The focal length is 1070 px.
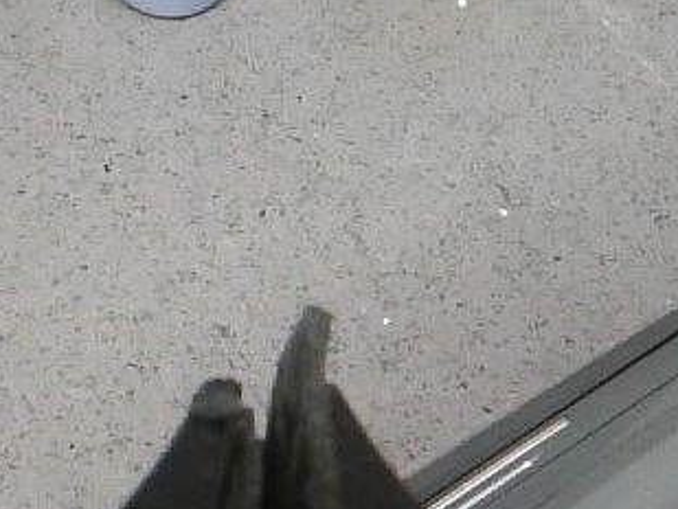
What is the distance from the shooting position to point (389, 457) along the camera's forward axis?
366 millimetres

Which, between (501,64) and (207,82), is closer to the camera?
(207,82)

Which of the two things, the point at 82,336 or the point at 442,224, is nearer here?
the point at 82,336

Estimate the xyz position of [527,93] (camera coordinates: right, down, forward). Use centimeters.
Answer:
(8.0, -6.9, 46.2)

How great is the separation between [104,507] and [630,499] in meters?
0.958

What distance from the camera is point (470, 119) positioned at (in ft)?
1.475

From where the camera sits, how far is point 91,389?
1.183ft

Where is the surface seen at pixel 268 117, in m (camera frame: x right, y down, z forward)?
(-0.028, -0.056, 0.433)

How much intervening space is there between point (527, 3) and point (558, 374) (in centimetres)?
18.4

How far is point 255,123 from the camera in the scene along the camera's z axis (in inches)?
16.93

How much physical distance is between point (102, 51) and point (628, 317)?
23.3 cm

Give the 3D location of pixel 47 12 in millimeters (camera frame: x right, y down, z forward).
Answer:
(-122, -102, 443)

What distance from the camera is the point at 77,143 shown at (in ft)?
1.349

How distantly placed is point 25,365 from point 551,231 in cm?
20.5

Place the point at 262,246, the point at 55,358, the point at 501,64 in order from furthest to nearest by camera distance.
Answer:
the point at 501,64 → the point at 262,246 → the point at 55,358

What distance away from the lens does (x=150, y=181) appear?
40.8 cm

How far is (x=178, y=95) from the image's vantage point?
431 millimetres

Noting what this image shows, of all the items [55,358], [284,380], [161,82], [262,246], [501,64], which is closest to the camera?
[284,380]

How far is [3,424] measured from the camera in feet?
1.146

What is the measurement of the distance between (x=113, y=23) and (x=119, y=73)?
0.028 meters

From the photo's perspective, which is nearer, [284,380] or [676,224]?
[284,380]

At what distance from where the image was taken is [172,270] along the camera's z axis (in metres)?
0.389
